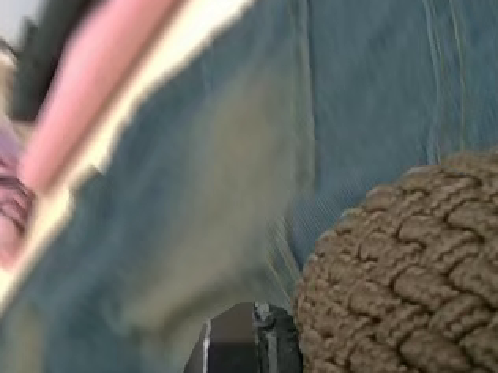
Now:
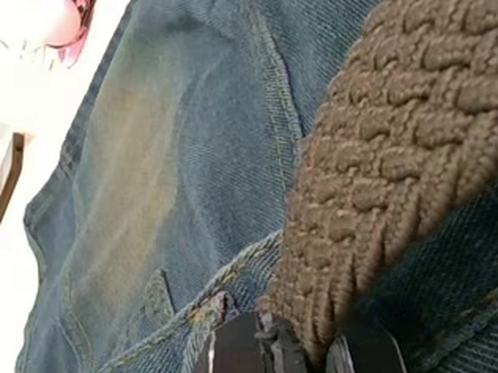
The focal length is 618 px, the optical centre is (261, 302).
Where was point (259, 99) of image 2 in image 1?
out of view
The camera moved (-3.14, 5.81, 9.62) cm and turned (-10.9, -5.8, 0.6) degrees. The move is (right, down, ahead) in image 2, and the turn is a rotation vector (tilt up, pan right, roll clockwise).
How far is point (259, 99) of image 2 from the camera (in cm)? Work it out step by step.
Match in image 1: out of view, so can't triangulate
Depth by eye: about 18.7 cm
